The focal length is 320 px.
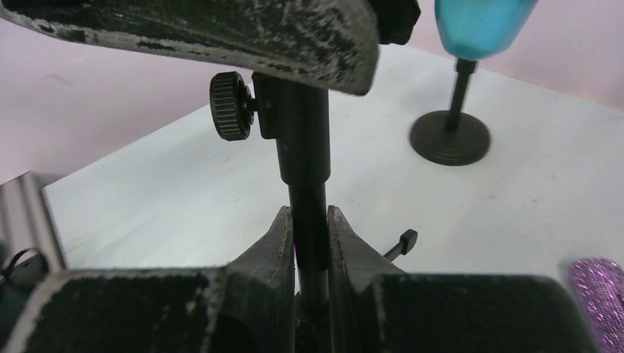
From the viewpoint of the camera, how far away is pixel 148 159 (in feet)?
1.663

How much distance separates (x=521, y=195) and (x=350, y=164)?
212 mm

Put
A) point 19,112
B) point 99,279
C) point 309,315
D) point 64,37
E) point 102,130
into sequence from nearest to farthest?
1. point 99,279
2. point 64,37
3. point 309,315
4. point 19,112
5. point 102,130

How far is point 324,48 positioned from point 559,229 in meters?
0.390

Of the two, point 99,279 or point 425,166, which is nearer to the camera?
point 99,279

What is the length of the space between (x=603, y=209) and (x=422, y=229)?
201 mm

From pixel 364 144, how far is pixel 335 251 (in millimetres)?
387

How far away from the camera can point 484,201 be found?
374 mm

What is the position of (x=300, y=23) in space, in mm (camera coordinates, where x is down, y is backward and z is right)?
(-30, -61, -3)

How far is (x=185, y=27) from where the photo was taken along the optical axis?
6.8 cm

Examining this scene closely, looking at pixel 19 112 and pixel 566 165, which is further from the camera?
pixel 19 112

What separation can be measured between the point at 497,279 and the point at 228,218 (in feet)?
1.284

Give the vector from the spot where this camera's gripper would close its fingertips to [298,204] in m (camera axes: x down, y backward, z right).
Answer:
(-0.008, 0.037, -0.005)

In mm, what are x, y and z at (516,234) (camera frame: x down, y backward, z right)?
(62, -339, 218)

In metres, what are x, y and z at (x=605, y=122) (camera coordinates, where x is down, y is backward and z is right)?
(-0.079, -0.444, 0.413)

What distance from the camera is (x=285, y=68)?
6.6cm

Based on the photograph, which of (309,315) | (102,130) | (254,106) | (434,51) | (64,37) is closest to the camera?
(64,37)

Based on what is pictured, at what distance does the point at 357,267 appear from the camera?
0.079m

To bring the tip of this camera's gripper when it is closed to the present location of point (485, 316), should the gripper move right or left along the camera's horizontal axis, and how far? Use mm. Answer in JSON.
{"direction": "right", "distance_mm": 17}

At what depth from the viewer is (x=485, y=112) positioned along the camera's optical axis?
0.492 m

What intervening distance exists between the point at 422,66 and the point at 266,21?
617 millimetres

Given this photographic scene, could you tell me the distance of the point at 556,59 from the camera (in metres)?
0.511

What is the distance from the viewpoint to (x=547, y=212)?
1.162ft

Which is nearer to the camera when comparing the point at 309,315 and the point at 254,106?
the point at 254,106

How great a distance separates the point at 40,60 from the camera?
1.508ft

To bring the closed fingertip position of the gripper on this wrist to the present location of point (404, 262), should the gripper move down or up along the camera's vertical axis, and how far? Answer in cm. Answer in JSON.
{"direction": "down", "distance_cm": 7.2}

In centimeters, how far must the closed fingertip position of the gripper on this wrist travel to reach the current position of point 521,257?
28.0
